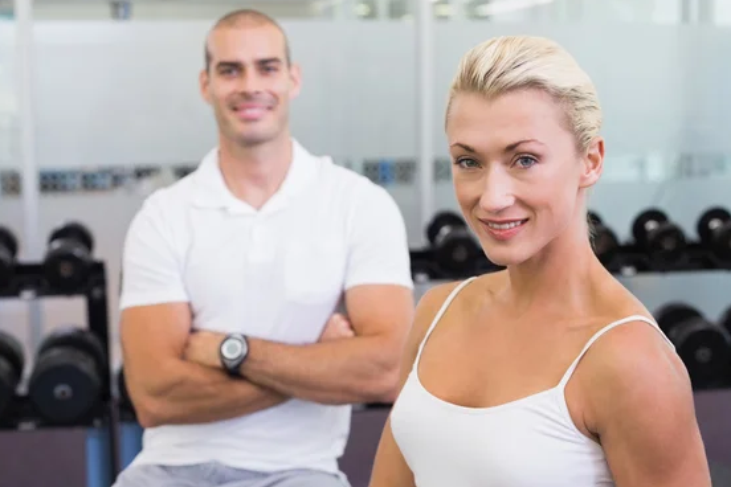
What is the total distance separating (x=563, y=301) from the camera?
3.52ft

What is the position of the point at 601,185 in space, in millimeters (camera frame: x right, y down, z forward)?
(1071, -261, 4777)

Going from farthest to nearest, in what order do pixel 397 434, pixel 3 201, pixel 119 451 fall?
pixel 3 201 → pixel 119 451 → pixel 397 434

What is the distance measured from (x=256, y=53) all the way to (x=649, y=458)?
49.5 inches

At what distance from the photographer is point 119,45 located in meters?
4.36

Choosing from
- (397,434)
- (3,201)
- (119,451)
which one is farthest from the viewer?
(3,201)

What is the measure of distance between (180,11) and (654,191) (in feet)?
7.52

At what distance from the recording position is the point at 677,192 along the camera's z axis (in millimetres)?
4887

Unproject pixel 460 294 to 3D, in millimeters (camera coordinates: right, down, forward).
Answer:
(111, 60, 1239)

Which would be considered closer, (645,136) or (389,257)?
(389,257)

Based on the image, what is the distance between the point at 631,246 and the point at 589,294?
9.88ft

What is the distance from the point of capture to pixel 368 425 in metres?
3.24

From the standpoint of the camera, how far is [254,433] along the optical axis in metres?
1.82

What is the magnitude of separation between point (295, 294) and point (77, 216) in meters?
2.77

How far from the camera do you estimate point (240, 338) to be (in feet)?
5.90

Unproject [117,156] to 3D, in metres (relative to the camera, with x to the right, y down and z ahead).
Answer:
(-1.03, -0.36, 4.39)

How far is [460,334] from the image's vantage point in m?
1.18

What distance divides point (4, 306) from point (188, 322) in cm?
281

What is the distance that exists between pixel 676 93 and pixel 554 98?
408cm

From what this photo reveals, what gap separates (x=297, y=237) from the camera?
6.19 ft

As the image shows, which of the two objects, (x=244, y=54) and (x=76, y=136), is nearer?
(x=244, y=54)

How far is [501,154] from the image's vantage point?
1010 mm

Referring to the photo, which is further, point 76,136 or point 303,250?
point 76,136
